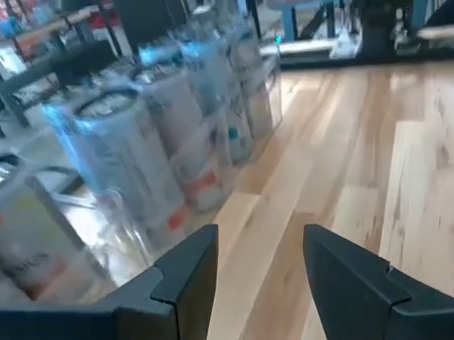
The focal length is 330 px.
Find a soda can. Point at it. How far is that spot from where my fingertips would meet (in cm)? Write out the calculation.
Where the fingertips would meet: pixel (266, 240), depth: about 11.0 cm
Soda can: pixel (161, 81), depth: about 28.0 cm
Forward = object depth - fingertip depth = 28.0 - 11.0 = 17.0 cm
Right of the fingertips: about -7.5 cm
Down from the fingertips: about -10.7 cm
Straight-line distance = sqrt(forward^2 + right^2 + down^2) = sqrt(17.0^2 + (-7.5)^2 + (-10.7)^2) = 21.4 cm
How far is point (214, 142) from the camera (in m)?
0.34
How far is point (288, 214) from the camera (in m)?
0.34
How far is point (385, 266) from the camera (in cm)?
7.4
